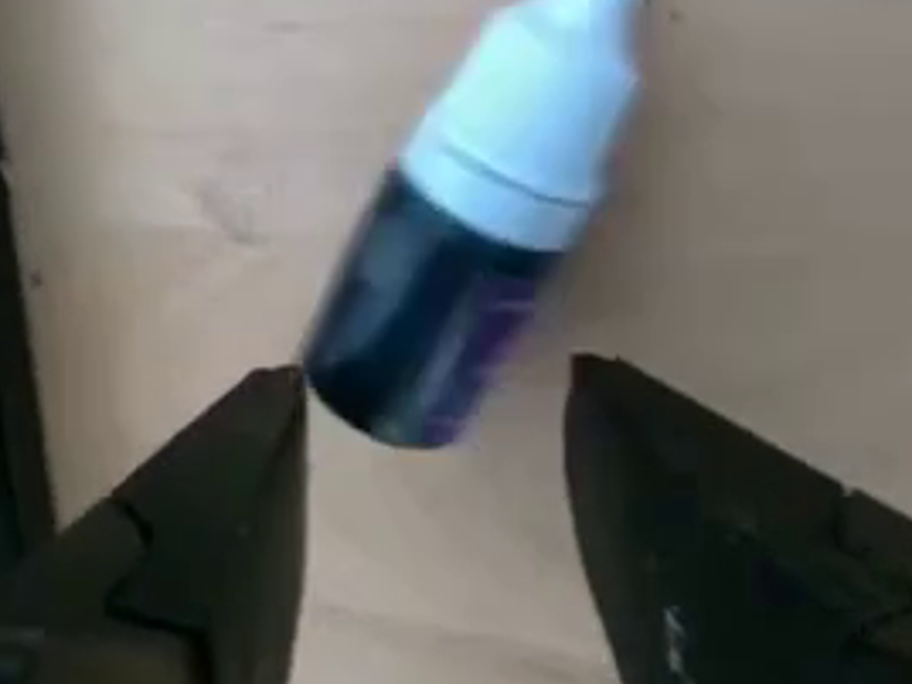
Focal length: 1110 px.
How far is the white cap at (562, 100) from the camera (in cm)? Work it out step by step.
Actual span ≈ 1.5 cm
Edge pixels: (473, 45), (618, 135)
Span in pixels = √((618 - 473)² + (135 - 45)²) = 171 px
Depth = focal length · actual span / span in pixels = 1110 · 1.5 / 171 = 9.7 cm
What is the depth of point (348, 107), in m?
0.117
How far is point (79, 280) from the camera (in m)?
0.138
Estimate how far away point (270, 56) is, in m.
0.119
